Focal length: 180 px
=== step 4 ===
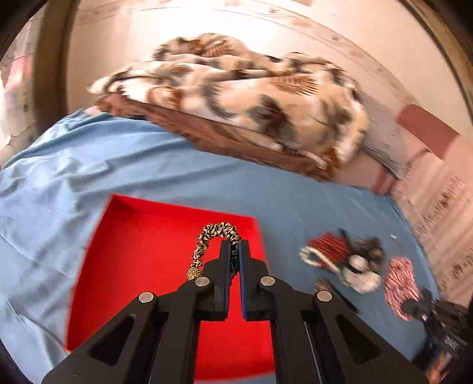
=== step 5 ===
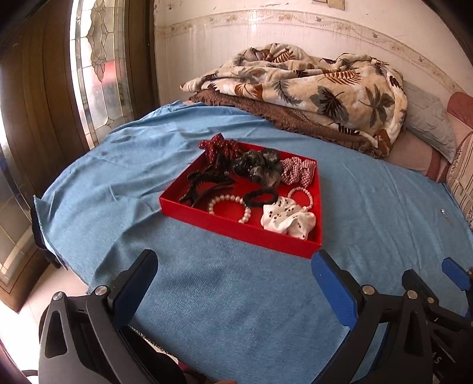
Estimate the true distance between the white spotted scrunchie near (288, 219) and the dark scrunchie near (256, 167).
Roughly 0.130 m

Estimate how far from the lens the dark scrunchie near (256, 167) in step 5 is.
Roughly 0.315 m

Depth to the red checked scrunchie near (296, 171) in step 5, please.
Roughly 0.333 m

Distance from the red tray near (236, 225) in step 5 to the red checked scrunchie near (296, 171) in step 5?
Roughly 0.177 m

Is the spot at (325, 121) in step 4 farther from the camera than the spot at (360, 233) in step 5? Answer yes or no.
Yes

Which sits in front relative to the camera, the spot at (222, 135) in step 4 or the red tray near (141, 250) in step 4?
The red tray near (141, 250) in step 4

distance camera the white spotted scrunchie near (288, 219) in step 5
Roughly 0.218 m

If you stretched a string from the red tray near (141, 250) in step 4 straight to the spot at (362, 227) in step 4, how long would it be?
Roughly 0.532 m

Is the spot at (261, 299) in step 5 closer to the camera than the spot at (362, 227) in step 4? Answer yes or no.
Yes

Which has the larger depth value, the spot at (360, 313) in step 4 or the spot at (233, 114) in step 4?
The spot at (233, 114) in step 4

